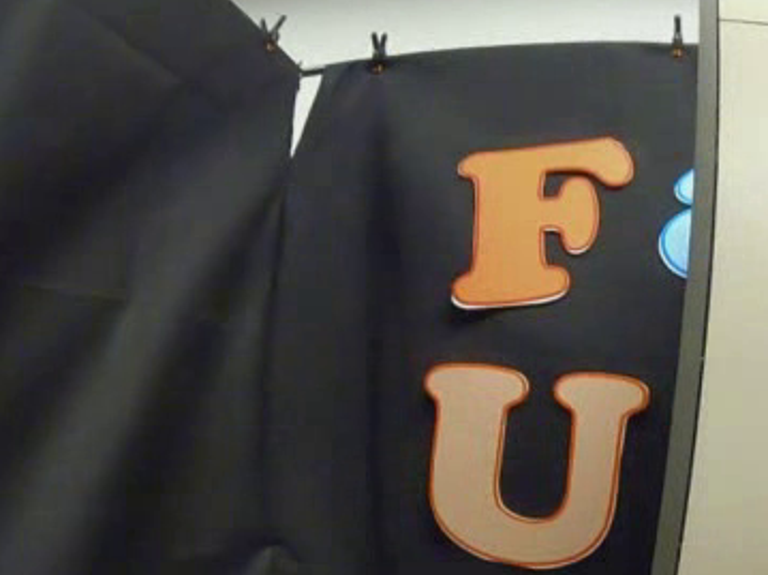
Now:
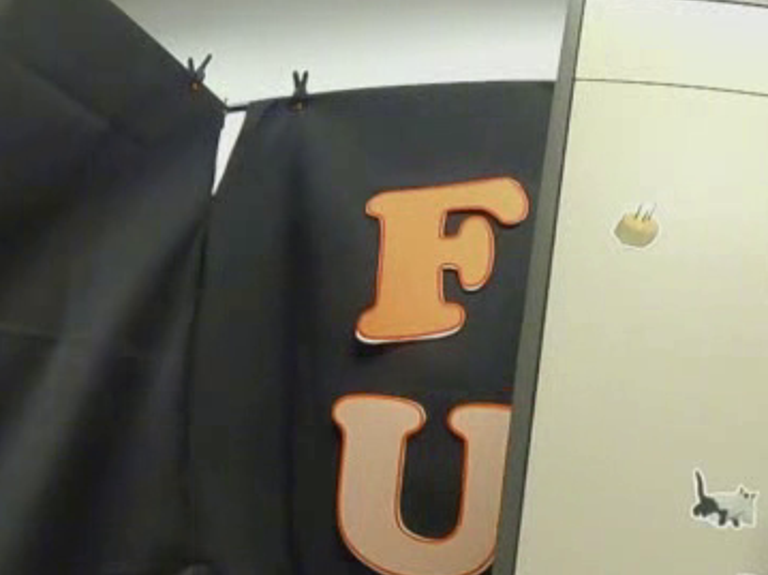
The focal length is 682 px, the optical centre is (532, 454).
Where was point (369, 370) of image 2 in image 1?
[465, 338]
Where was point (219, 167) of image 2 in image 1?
[296, 130]
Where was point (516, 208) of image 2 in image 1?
[622, 168]
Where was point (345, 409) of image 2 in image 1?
[439, 379]
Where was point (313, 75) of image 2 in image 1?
[393, 38]
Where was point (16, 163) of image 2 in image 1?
[81, 112]
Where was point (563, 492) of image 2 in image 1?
[738, 461]
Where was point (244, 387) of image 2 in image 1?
[328, 358]
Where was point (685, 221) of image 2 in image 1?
out of view
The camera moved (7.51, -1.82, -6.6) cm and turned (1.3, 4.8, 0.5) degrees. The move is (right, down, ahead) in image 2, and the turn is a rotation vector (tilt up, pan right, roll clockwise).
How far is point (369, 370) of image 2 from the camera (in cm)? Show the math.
Same point in image 1: (465, 338)
Lens distortion: too large to triangulate
Depth by eye ≈ 106.6 cm
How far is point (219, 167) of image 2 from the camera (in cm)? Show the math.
Same point in image 1: (296, 130)
Lens distortion: too large to triangulate
Depth by eye ≈ 111.0 cm
